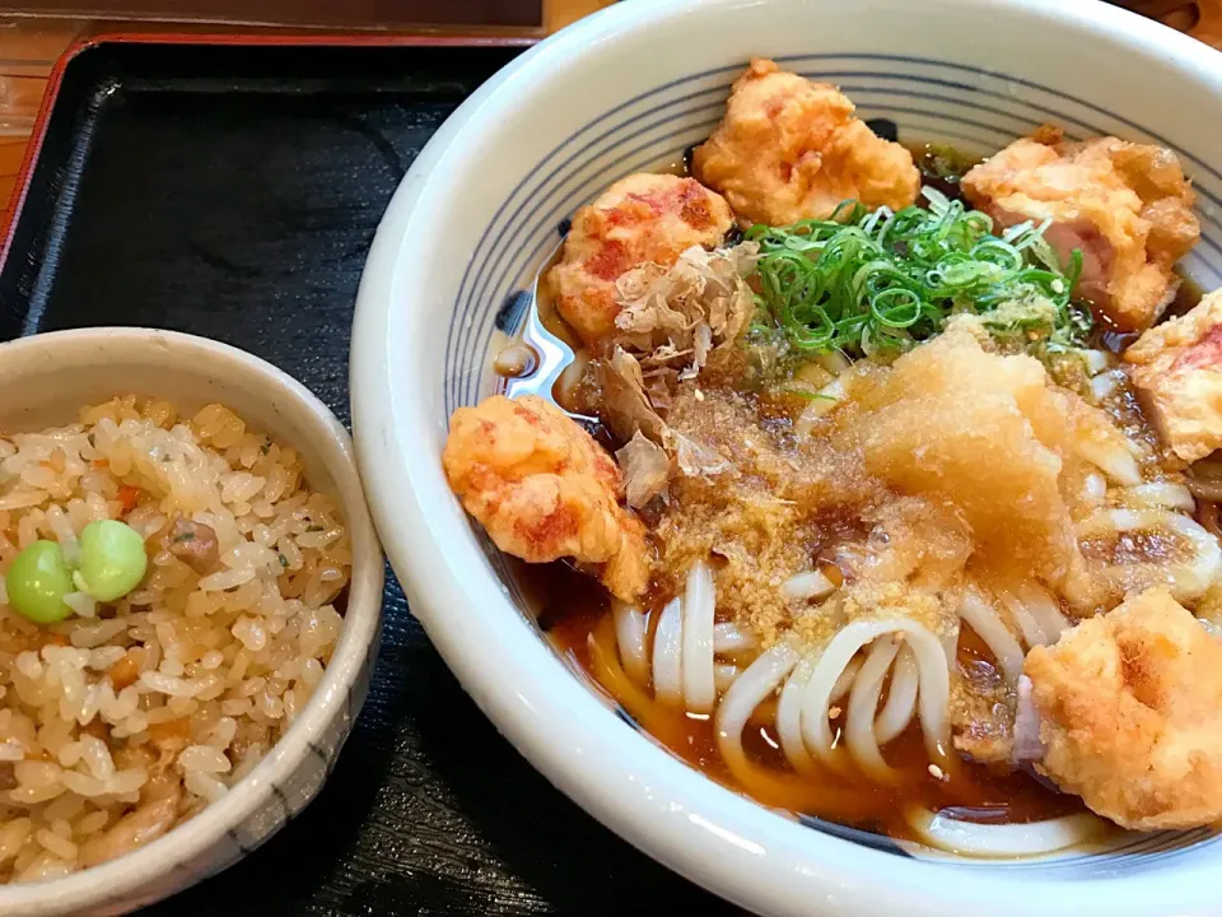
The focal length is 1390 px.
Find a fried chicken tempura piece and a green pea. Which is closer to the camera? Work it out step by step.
Fried chicken tempura piece: at (1097, 215), depth ≈ 32.3 cm
Green pea: at (110, 559), depth ≈ 25.4 cm
Depths: 25.4 < 32.3
Closer: green pea
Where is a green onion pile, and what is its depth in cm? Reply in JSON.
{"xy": [914, 279], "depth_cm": 31.2}
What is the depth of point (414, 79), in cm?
37.9
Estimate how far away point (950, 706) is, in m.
0.28
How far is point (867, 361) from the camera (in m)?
0.31
